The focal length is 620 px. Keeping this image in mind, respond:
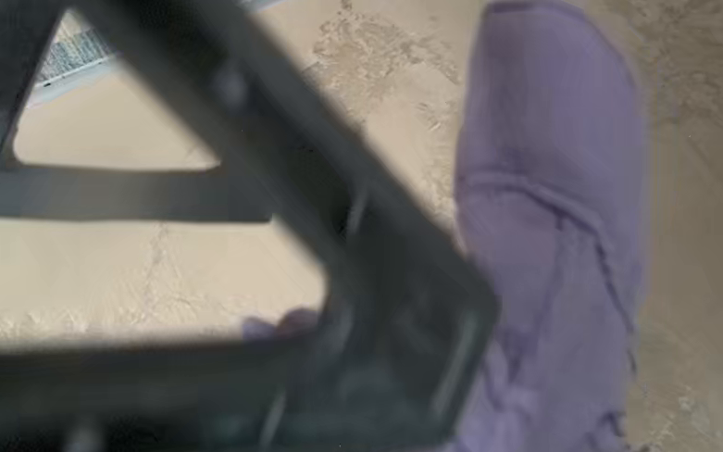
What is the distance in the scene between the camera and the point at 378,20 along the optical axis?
20.92 inches

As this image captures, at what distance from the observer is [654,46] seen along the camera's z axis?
19.64 inches

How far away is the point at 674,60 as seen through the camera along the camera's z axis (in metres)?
0.492

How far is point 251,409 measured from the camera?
6.5 cm

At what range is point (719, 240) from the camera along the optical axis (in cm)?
42.8

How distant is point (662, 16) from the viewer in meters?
0.510
